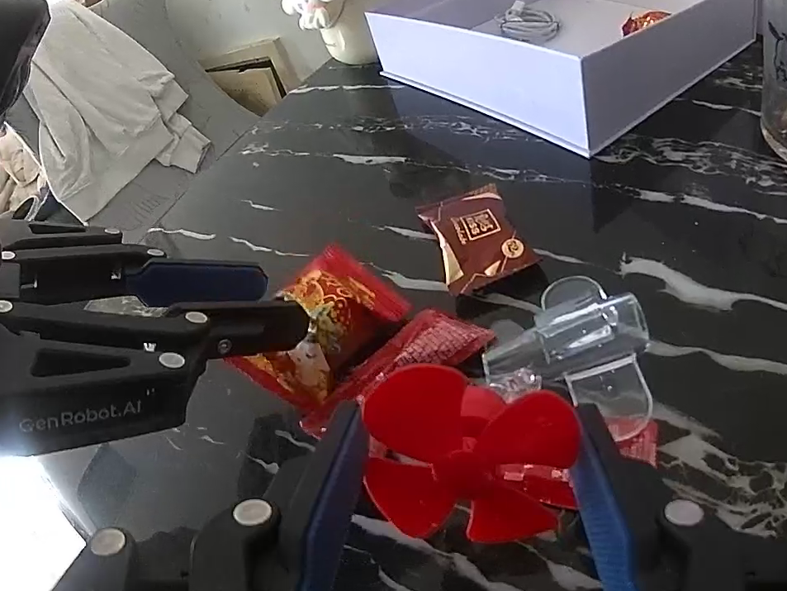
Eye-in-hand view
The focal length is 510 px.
For my lab report, what is the width of the dark red packet at pixel (483, 247), in m?
0.034 metres.
Which of the red plastic fan-shaped toy at pixel (424, 411) and the dark red packet at pixel (483, 247) is the camera farther from?
The dark red packet.
